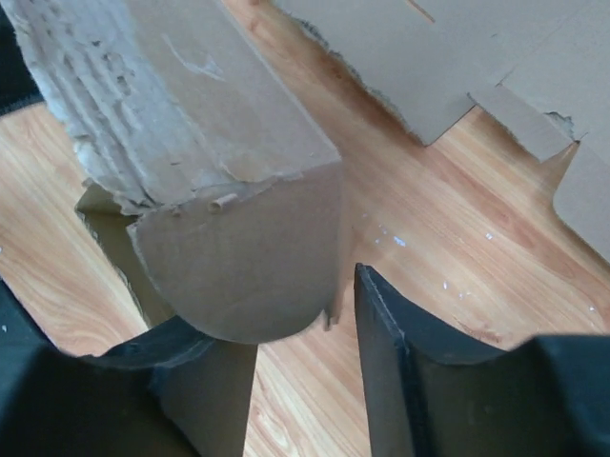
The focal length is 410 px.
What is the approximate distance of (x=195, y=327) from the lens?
3.29 inches

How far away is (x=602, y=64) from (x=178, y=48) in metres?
0.271

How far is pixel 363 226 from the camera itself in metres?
0.260

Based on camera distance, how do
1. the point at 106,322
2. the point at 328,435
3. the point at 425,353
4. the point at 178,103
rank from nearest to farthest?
the point at 425,353, the point at 178,103, the point at 328,435, the point at 106,322

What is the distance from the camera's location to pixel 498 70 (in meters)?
0.260

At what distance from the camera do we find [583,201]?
0.737 ft

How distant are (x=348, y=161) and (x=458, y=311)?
0.116 metres

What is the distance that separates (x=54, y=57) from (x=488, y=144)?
240mm

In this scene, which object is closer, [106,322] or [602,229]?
[602,229]

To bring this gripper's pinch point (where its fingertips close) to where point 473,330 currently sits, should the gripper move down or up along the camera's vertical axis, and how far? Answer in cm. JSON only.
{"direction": "down", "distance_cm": 4.3}

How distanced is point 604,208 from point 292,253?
0.721 ft

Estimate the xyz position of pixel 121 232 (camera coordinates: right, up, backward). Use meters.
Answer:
(-0.103, -0.002, -0.230)

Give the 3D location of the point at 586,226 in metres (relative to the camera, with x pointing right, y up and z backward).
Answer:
(0.153, 0.001, -0.218)

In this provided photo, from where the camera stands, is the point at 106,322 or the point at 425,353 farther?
the point at 106,322

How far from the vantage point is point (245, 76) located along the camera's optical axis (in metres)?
0.096

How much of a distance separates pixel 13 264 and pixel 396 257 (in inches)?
10.62

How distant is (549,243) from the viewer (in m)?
0.241

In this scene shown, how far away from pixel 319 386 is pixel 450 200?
0.459ft

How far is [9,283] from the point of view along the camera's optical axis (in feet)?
0.958

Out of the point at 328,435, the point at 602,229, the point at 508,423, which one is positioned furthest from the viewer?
the point at 328,435

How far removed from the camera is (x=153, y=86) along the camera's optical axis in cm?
8.9

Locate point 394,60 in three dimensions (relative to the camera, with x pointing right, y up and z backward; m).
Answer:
(0.060, 0.112, -0.271)

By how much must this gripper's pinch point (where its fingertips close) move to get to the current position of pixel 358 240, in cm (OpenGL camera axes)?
(3.8, 1.0, -11.0)

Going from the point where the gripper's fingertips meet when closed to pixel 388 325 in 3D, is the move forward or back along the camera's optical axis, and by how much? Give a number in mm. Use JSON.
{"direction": "back", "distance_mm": 61}

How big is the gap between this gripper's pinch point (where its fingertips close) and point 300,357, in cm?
12.1

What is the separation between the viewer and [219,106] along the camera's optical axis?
0.089 meters

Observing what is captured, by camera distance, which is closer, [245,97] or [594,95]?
[245,97]
